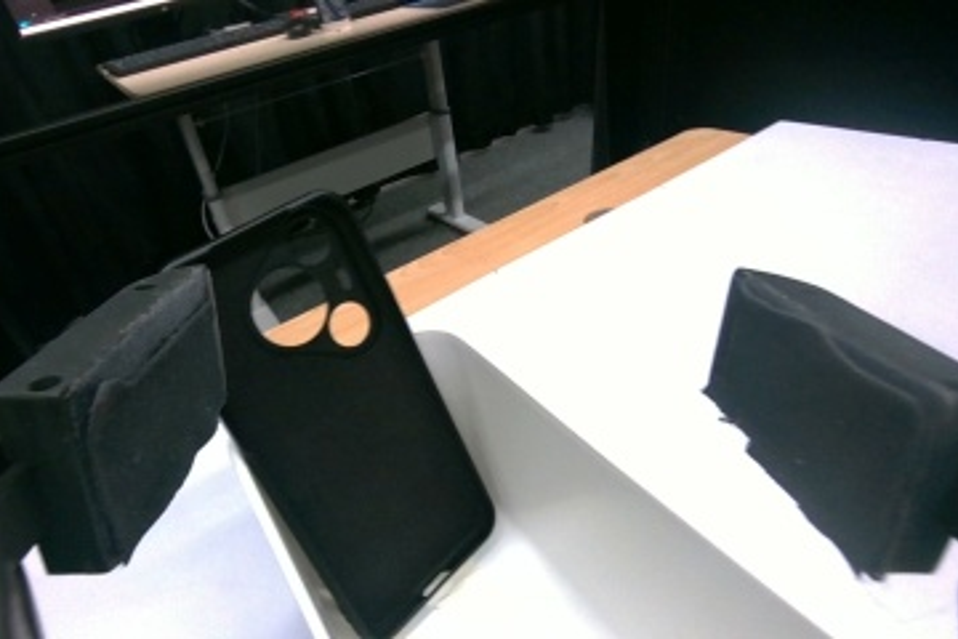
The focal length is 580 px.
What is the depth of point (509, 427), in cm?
22.2
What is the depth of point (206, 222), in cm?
167.7
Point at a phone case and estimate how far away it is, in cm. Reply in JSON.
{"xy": [339, 424], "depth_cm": 21.8}
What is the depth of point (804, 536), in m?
0.240
